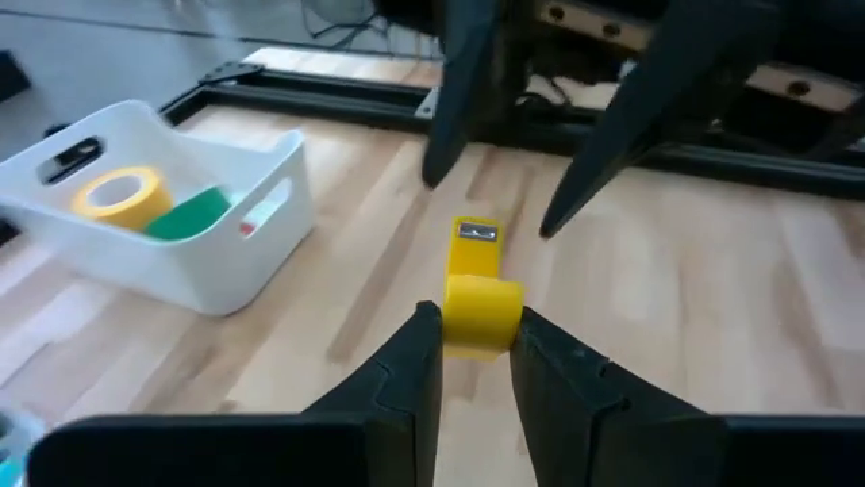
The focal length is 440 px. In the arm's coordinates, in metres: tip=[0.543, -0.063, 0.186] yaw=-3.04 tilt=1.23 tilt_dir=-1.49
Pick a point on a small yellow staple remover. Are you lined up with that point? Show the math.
Small yellow staple remover: at (480, 303)
Going straight down, the gripper lands at: (476, 324)
Error right in the image ≈ -0.001 m
Error up in the image ≈ -0.005 m, ignoring height (the point only appears above the landing spot because of the viewpoint)
Image right, in the arm's axes = (cos(yaw), sin(yaw)) = (cos(-3.04), sin(-3.04)) = (-0.995, -0.101)
Image up, in the arm's axes = (-sin(yaw), cos(yaw)) = (0.101, -0.995)
Move = error right · image right + error up · image up = -0.001 · (-0.995, -0.101) + (-0.005) · (0.101, -0.995) = (0.000, 0.005) m
Goal = tip + move = (0.543, -0.063) + (0.000, 0.005) = (0.543, -0.058) m
Distance to move = √(0.000² + 0.005²) = 0.005 m
Lined up (within 0.02 m)? 0.005 < 0.02, so yes
